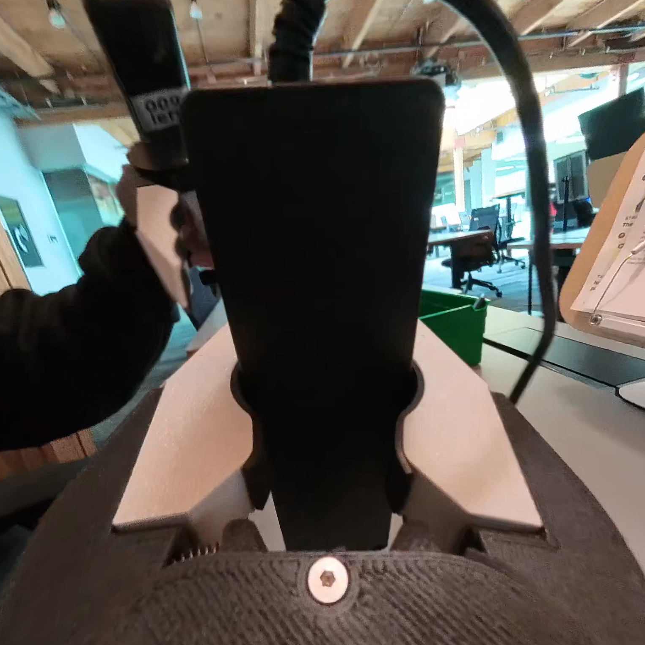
Operator: Length of the straight line joining the surface at x=109, y=104 and the surface at x=25, y=1? Use a full sentence.
Robot: As the crow flies, the surface at x=109, y=104 to the surface at x=25, y=1 is 1236 millimeters.
Operator: Could you work out the distance between the surface at x=546, y=463 and the surface at x=150, y=45? Use a full sentence.
Robot: Going straight from the surface at x=546, y=463 to the surface at x=150, y=45 covers 285 millimeters.
Operator: How far away does the surface at x=25, y=1 sit from the point where this was shot? Use a full sentence.
Robot: Along the camera's viewing axis, the surface at x=25, y=1 is 3363 millimeters out.
Operator: I'd like to know the distance between the surface at x=313, y=285 and the surface at x=2, y=246. Use a full sentence.
Robot: Measured point to point, the surface at x=313, y=285 and the surface at x=2, y=246 are 1010 millimeters apart.
Operator: What depth would a depth sensor at the camera report for the surface at x=305, y=440? Use a full sentence.
Robot: The range from the camera to the surface at x=305, y=440 is 99 millimeters.
Operator: I need to know which is nearer the camera, the surface at x=150, y=45 or the surface at x=109, y=104. Use a full sentence.
Robot: When the surface at x=150, y=45 and the surface at x=109, y=104 are compared by distance to the camera, the closer is the surface at x=150, y=45.
Operator: The surface at x=313, y=285 — depth? Use a full sentence.
Robot: The surface at x=313, y=285 sits 77 millimeters from the camera.
